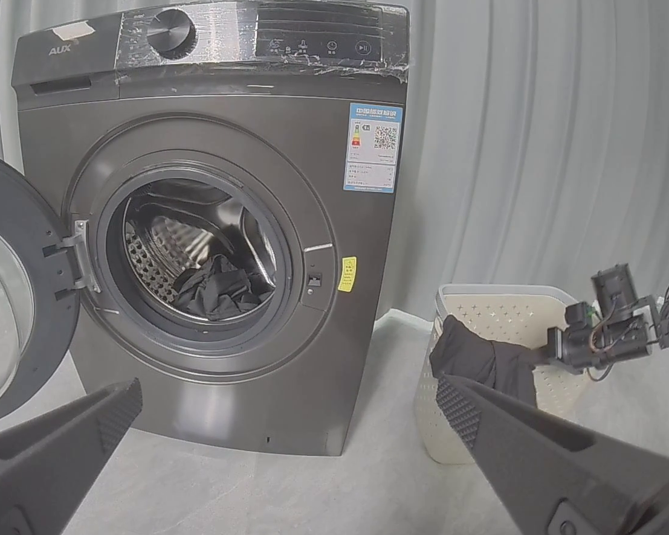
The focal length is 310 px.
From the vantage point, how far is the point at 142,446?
0.600m

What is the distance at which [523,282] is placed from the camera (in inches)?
46.26

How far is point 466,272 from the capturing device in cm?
115.5

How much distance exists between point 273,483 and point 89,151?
719mm

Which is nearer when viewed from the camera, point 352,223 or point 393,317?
point 352,223

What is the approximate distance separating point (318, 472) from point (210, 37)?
0.820 m

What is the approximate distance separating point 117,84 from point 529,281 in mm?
1400

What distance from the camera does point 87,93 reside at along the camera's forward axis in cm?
30.5

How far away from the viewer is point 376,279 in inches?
18.21

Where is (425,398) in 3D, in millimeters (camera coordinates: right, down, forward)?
(226, 321, 750)

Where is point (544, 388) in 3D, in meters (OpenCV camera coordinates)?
(0.431, 0.254, 0.578)

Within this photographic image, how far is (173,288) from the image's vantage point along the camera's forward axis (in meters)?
0.613

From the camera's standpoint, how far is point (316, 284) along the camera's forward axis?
1.531 ft

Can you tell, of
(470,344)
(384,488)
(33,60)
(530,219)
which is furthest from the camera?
(530,219)

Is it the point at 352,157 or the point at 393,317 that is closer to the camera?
the point at 352,157

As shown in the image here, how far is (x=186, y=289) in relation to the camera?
1.957ft

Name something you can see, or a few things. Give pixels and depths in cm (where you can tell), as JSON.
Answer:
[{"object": "dark grey garment", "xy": [483, 361], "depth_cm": 50.9}, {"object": "cream laundry basket", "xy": [508, 313], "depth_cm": 78.7}, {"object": "grey washing machine", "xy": [222, 211]}]

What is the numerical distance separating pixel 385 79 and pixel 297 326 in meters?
0.379
